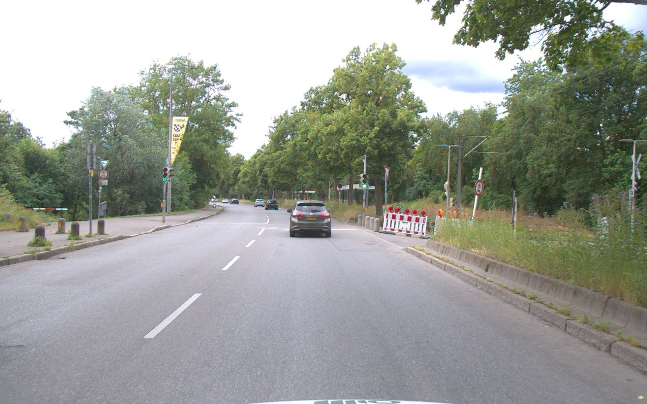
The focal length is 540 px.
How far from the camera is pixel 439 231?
16.0 meters

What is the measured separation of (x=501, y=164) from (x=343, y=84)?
18480 millimetres

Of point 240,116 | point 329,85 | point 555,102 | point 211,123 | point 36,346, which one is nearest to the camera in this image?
point 36,346

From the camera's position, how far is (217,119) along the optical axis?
6229 cm

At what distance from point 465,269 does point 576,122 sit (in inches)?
1248

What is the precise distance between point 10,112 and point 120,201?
13610 mm

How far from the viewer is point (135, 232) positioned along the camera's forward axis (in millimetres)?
23547

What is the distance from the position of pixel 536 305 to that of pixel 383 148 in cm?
2743

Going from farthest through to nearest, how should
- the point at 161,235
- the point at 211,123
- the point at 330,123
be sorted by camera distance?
1. the point at 211,123
2. the point at 330,123
3. the point at 161,235

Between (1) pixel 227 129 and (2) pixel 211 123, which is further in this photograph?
(2) pixel 211 123

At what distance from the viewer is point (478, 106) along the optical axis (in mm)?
64622

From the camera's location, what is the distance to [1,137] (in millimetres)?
33042

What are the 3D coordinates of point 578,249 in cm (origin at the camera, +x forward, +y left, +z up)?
(816, -374, -73)

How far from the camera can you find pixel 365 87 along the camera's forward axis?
37.6 metres

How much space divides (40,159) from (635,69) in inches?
1640

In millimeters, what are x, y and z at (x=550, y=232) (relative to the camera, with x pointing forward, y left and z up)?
(9531, -3877, -569)

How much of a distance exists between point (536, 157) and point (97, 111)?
1414 inches

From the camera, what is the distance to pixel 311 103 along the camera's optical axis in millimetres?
45987

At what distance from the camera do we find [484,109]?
213 ft

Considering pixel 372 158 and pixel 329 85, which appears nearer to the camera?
pixel 372 158

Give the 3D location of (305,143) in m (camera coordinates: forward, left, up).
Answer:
(42.74, 1.80, 4.12)

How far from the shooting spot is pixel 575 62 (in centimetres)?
1297
